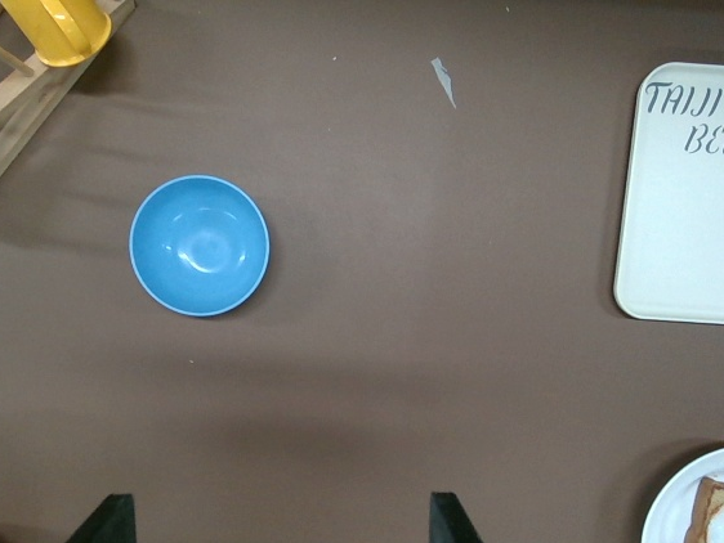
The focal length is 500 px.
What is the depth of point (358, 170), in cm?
52.1
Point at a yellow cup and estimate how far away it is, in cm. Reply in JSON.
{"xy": [67, 31], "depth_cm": 40.9}
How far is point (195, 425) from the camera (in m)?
0.546
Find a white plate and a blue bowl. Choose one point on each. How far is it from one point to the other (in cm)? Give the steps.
White plate: pixel (670, 250), depth ≈ 52.9 cm
Blue bowl: pixel (199, 241), depth ≈ 51.2 cm
Offset in the image plane ≈ 50.0 cm
Depth offset = 52.9 - 51.2 = 1.7 cm
Distance = sqrt(offset in the image plane^2 + depth offset^2) = sqrt(50.0^2 + 1.7^2) = 50.0 cm
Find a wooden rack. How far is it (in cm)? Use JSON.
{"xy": [21, 102], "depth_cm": 46.2}
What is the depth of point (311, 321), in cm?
53.6
